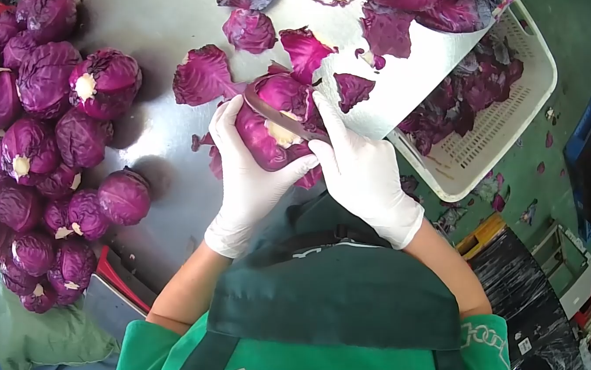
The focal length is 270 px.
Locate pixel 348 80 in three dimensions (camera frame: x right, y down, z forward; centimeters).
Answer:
(7.6, -13.9, 34.1)

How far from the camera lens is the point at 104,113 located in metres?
0.297

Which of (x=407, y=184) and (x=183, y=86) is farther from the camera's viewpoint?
(x=407, y=184)

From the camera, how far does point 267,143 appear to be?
277 mm

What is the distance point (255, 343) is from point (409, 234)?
191 millimetres

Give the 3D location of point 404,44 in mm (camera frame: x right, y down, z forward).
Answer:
(156, -187, 310)

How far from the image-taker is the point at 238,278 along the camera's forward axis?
231mm

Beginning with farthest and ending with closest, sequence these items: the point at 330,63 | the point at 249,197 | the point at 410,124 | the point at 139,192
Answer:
the point at 410,124, the point at 139,192, the point at 330,63, the point at 249,197

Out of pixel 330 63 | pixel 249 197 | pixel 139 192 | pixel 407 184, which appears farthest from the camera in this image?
pixel 407 184

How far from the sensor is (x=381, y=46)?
321 mm

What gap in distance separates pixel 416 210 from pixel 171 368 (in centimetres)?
28.2

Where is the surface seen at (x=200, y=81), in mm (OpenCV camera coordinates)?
(-136, -153, 358)

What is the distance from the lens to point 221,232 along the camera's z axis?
29.2cm

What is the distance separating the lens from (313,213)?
0.393 m

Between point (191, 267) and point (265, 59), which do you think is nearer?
point (191, 267)

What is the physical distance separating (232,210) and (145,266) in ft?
1.333

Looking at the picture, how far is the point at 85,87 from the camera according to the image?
0.256 m

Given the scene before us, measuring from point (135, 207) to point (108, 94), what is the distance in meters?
0.192

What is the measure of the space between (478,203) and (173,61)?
1357mm

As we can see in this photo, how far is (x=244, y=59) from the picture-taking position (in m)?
0.347

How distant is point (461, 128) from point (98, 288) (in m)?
1.075

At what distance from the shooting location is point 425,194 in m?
1.224

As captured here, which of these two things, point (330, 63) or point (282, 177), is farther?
point (330, 63)
